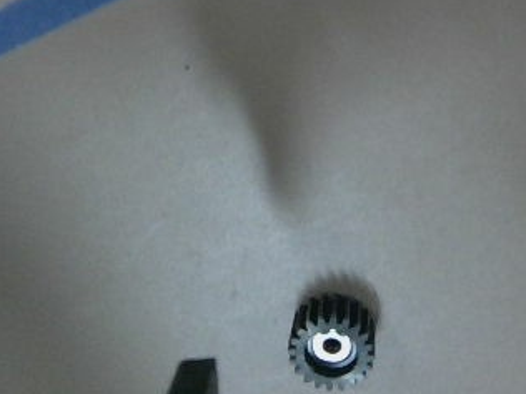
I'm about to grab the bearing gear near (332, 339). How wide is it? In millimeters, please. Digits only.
21
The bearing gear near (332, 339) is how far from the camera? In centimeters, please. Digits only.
19
